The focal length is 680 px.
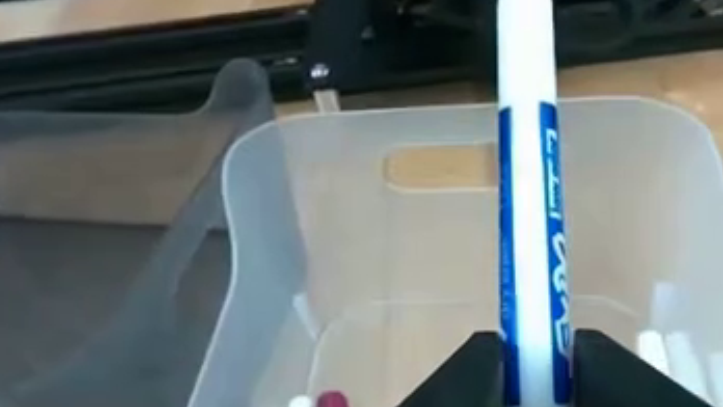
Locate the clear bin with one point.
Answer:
(258, 219)

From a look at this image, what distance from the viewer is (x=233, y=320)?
0.648ft

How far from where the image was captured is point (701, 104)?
30.7 centimetres

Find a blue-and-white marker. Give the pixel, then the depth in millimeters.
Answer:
[524, 219], 107 millimeters

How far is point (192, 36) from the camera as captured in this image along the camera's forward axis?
40.7cm

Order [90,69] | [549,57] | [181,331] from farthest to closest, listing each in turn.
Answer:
1. [90,69]
2. [181,331]
3. [549,57]

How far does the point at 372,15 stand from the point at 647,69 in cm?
14.6

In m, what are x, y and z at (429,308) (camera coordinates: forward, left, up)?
(0.245, -0.025, -0.039)

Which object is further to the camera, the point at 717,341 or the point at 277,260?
the point at 277,260

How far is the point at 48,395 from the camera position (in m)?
0.165

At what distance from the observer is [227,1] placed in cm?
45.7

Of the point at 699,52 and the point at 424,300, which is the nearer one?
the point at 424,300

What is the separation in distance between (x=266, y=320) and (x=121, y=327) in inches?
2.19

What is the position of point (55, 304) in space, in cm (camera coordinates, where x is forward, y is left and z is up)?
(29.1, 12.0, -4.1)

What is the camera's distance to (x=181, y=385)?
191 millimetres

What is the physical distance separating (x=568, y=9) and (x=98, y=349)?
0.289m

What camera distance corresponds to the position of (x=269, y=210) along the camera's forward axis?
0.726 feet

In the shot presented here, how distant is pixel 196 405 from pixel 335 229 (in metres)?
0.082

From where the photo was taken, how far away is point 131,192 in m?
0.311
